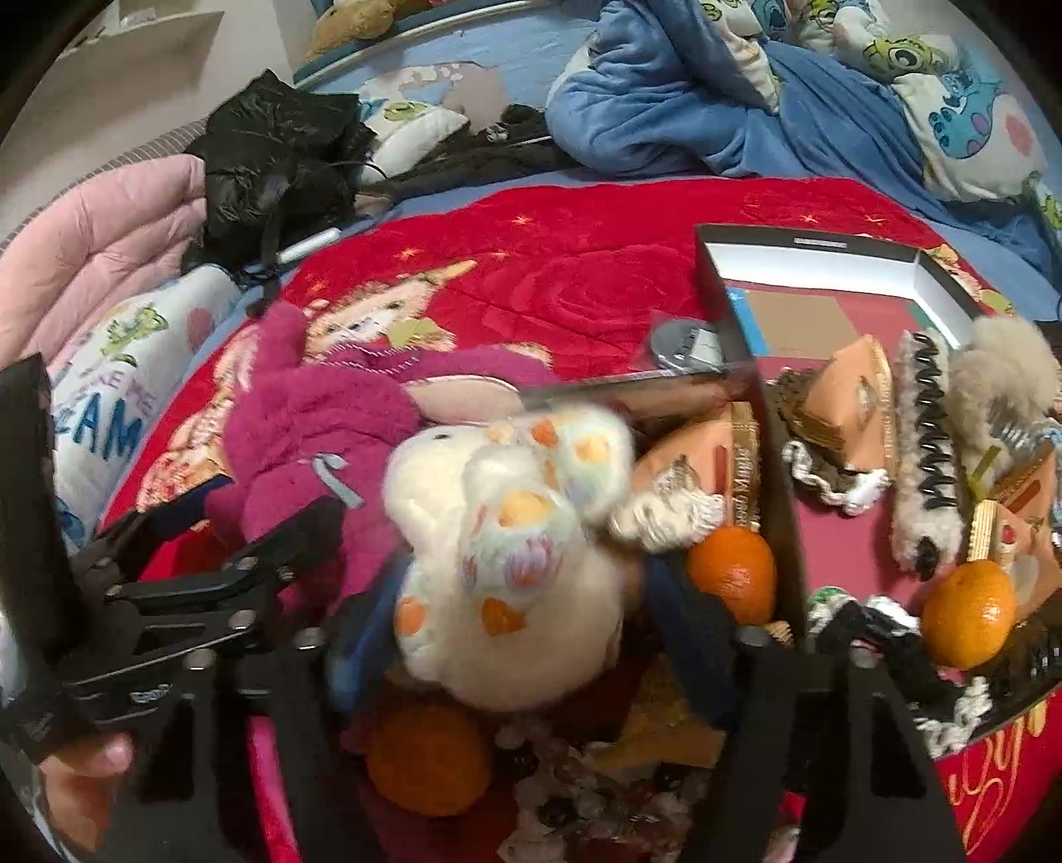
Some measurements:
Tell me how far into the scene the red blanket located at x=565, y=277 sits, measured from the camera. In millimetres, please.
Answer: About 302 mm from the camera.
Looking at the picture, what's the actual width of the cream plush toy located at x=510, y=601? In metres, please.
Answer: Approximately 0.053 m.
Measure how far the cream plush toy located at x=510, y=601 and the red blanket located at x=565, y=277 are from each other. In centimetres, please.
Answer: It comes to 27.7 cm.
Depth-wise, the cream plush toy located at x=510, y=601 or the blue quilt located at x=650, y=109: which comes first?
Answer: The cream plush toy is closest.
